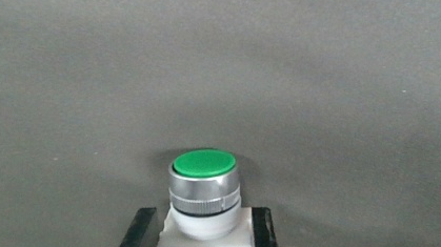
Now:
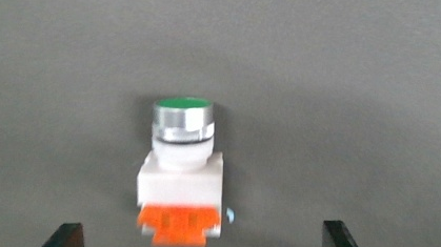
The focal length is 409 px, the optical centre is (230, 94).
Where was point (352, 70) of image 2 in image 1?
out of view
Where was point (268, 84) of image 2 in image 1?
out of view
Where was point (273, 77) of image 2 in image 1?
out of view
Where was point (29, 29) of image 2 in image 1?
out of view
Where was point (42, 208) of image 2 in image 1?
out of view
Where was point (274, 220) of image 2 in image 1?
out of view
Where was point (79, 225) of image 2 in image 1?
on the gripper
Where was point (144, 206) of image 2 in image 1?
out of view
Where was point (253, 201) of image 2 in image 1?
out of view
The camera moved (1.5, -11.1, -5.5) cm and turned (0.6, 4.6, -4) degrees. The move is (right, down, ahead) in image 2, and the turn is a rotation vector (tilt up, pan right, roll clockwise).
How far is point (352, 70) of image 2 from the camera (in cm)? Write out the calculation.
In image 1: out of view, so can't triangulate
Estimated depth: about 19.6 cm
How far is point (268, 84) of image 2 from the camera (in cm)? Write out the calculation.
In image 1: out of view, so can't triangulate
Estimated depth: about 19.7 cm
